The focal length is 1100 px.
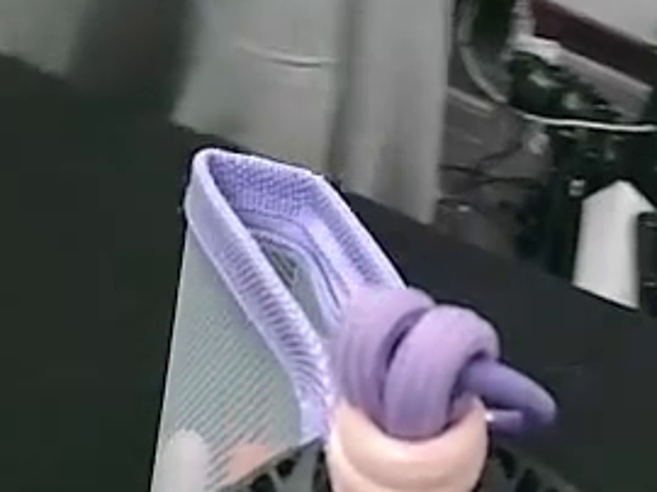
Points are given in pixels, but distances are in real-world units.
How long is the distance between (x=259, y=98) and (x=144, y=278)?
305 mm

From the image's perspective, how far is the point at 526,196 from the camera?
1585 mm

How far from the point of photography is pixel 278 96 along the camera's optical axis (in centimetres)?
75.5

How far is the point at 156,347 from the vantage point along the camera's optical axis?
1.515 feet

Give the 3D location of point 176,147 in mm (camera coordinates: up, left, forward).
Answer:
(46, 70, 532)

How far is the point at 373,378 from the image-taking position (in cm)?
12.0

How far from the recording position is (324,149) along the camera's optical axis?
0.790 metres

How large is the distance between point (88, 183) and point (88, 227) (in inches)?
0.99

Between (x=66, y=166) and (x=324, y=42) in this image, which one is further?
(x=324, y=42)

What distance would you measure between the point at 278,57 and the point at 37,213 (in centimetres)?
28.7

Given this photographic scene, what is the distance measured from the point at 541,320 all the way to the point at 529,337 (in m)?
0.013

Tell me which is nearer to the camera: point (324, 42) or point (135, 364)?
point (135, 364)

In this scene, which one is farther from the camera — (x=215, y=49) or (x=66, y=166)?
(x=215, y=49)

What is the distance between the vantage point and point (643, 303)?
50.96 inches

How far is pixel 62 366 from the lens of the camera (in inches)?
17.57

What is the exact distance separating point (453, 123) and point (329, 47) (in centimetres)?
94.2

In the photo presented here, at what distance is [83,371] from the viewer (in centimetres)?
44.7

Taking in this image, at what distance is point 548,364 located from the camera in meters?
0.503

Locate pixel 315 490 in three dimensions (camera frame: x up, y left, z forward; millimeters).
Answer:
(-28, 2, 125)

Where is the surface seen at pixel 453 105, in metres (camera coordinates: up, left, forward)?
(0.214, -0.190, 1.676)

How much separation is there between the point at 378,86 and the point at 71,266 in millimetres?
369
